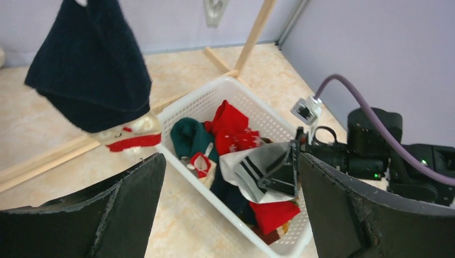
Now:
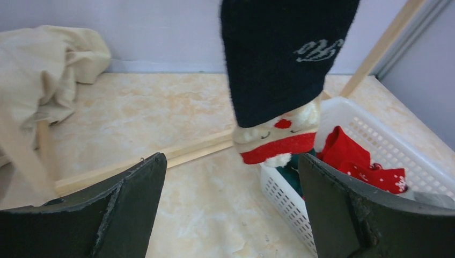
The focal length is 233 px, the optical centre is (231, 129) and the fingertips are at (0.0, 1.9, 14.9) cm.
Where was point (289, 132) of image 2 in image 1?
[134, 134]
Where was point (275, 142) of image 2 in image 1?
[128, 139]
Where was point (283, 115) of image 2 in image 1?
[121, 125]
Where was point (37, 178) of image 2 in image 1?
out of view
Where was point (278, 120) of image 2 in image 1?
[122, 127]
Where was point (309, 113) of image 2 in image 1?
[141, 125]
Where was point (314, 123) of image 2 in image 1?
[150, 130]
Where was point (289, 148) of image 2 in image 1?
[139, 143]
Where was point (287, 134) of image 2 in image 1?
[134, 135]
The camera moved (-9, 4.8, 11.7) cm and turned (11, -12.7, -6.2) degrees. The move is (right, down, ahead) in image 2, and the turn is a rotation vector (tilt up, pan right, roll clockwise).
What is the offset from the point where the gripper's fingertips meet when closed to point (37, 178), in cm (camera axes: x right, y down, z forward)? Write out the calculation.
In image 1: out of view, so can't triangulate
Depth: about 23.9 cm
Right of the camera: about -20.2 cm
Down from the camera: about 5.2 cm
From the fingertips = (right, down, depth) - fingertips = (-20.2, 5.2, 23.9) - (0.0, 1.9, 14.9) = (-20.2, 3.3, 9.0) cm
Between the fingers? no
